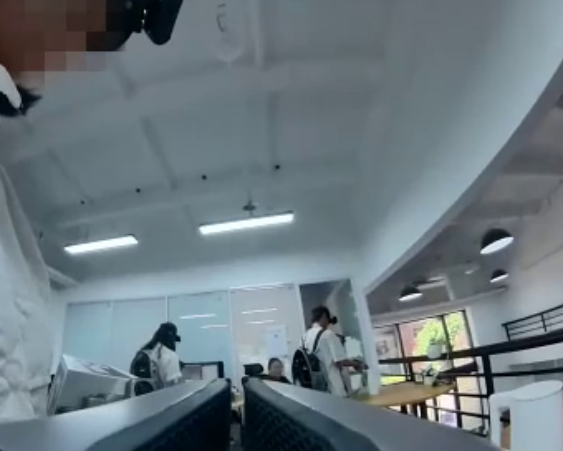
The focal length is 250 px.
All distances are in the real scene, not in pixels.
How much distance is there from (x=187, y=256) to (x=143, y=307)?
120.8 cm

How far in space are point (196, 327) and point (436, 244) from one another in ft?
19.727

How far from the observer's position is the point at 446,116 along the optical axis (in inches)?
78.67

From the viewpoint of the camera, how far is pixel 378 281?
3.838 meters

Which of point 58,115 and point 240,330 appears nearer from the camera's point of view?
point 58,115

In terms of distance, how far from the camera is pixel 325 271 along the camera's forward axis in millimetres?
4230

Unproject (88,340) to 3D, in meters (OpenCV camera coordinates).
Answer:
(-3.312, 1.976, 3.246)

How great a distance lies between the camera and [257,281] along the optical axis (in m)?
4.067

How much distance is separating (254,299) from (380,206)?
2365 mm

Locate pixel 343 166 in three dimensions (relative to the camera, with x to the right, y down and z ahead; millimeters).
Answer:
(975, -918, 3950)

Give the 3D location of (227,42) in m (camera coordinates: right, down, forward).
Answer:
(-0.299, -1.203, 1.445)

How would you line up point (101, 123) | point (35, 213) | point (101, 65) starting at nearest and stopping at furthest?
point (101, 65) → point (101, 123) → point (35, 213)

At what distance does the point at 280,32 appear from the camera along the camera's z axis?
85.67 inches

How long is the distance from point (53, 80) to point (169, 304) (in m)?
3.569

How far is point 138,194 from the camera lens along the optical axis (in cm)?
356.7

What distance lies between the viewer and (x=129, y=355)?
126.84 inches

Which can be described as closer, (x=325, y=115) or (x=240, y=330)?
(x=325, y=115)

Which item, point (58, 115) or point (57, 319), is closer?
point (58, 115)

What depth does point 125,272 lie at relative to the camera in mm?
3965

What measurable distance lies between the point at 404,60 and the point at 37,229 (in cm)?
602.5

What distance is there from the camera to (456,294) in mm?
5996

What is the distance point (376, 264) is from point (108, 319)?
453.2 cm

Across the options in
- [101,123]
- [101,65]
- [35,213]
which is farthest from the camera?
[35,213]
